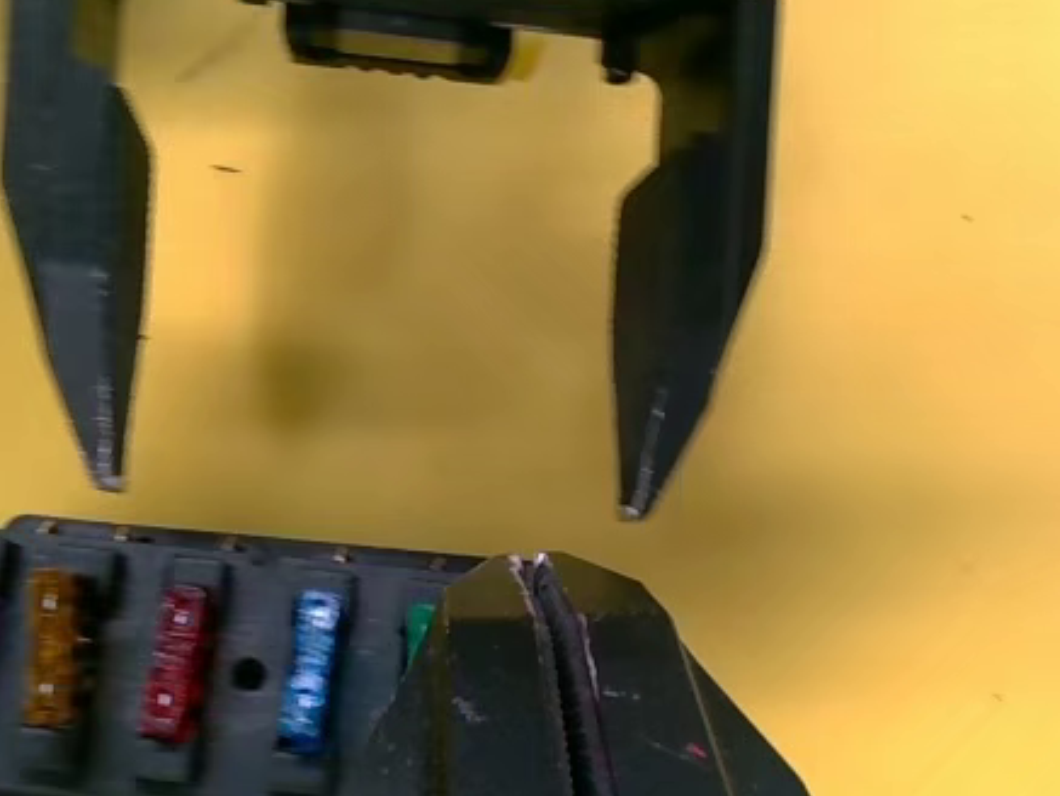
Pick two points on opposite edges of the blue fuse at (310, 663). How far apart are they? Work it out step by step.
True span ≈ 2.3 cm
Endpoints: (298, 755), (321, 589)
Span in pixels = √((321 − 298)² + (755 − 589)²) = 168 px
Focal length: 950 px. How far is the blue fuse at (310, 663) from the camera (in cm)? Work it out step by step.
Depth = focal length × true span / span in pixels = 950 × 2.3 / 168 = 13.0 cm
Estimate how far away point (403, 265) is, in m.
0.173
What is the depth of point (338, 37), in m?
0.142
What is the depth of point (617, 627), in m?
0.077
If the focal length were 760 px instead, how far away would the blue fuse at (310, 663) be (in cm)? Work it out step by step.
Depth = focal length × true span / span in pixels = 760 × 2.3 / 168 = 10.4 cm
